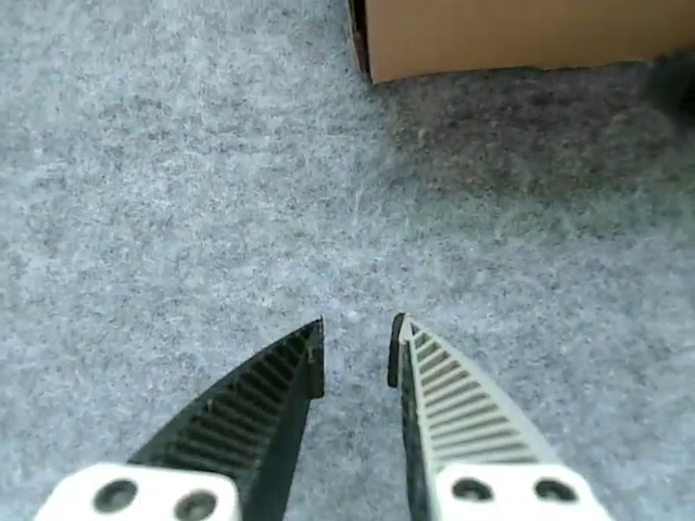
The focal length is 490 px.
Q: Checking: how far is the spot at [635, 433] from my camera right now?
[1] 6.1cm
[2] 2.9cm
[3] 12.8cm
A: 3
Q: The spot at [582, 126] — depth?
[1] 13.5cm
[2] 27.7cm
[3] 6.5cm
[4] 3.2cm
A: 1
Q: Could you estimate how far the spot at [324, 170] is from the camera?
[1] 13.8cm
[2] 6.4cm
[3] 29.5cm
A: 1
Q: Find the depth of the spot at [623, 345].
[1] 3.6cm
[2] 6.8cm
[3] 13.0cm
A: 3
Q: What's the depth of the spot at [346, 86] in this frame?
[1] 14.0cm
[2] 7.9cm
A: 1
